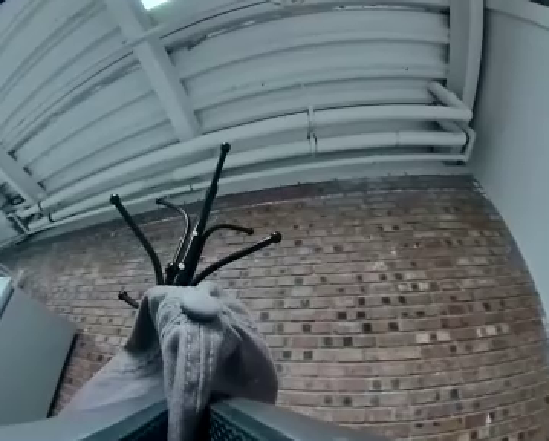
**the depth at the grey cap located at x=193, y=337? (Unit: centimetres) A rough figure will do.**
9

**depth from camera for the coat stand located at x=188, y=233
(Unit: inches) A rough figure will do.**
20

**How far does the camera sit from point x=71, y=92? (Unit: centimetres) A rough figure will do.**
124

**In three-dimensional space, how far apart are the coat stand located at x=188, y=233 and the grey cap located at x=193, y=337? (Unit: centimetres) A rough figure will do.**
46

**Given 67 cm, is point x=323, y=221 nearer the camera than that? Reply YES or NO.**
NO.

